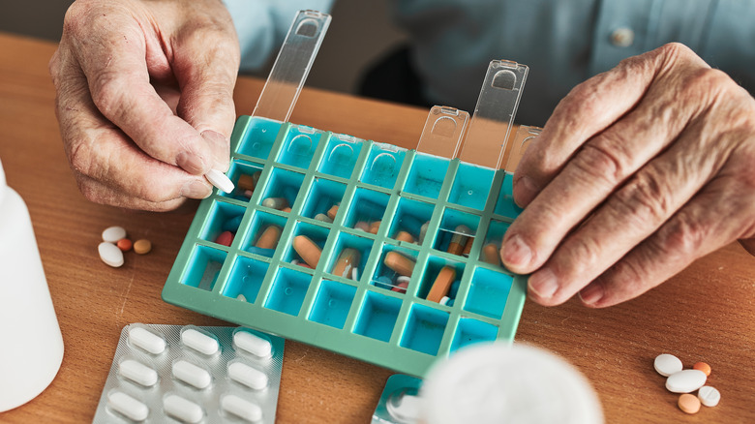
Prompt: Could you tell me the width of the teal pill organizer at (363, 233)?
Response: about 7.9 inches

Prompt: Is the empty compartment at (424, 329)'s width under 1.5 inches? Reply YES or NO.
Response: YES

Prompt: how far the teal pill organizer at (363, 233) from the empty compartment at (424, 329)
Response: about 2.5 inches

